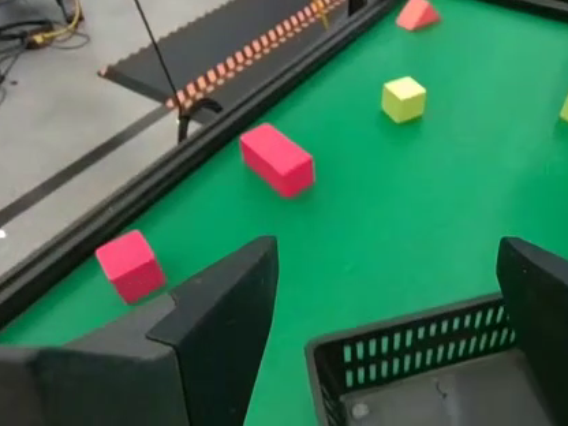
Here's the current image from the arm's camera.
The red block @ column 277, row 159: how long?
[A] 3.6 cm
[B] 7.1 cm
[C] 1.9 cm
[B]

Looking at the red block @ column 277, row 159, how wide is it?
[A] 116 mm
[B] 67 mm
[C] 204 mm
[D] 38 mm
[D]

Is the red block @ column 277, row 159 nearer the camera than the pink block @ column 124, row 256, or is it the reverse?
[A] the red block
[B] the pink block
[B]

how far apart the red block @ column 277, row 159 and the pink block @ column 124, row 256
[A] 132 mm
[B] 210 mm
[A]

